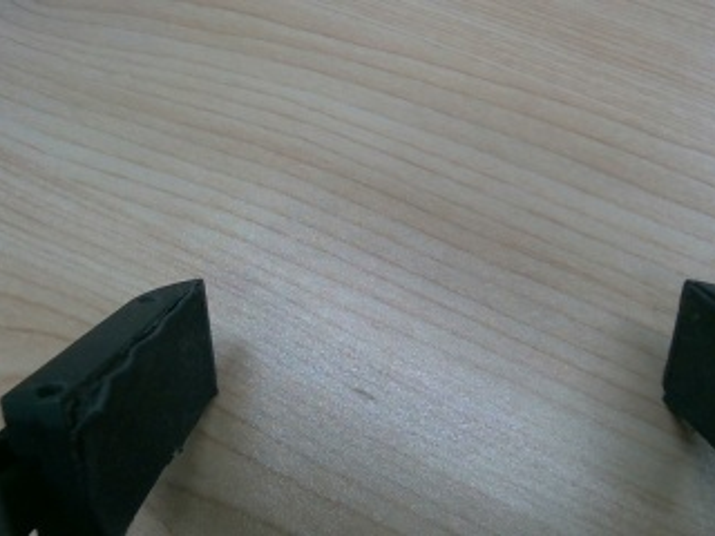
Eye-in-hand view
Prompt: Is the spot at column 443, row 152 nearer to the point the photo was taken from than the spot at column 108, row 74? Yes or no?
Response: Yes.

Prompt: depth from camera for the spot at column 376, row 228
Reply in plain English.
Response: Roughly 4.4 inches.

Prompt: With the spot at column 130, row 358 as zero, what's the depth of the spot at column 271, row 450? Reply in plain English.
Response: My estimate is 1.1 inches.

Prompt: Estimate the distance from the camera to the spot at column 608, row 362. Reply in plain English.
Response: 3.7 inches.

Prompt: how far away is the spot at column 108, row 74 from the spot at column 608, row 362
Reply in plain English.
Response: Straight line: 5.9 inches.

Prompt: Report the depth value at the spot at column 376, row 193. Reply in plain English.
Response: 4.6 inches from the camera.

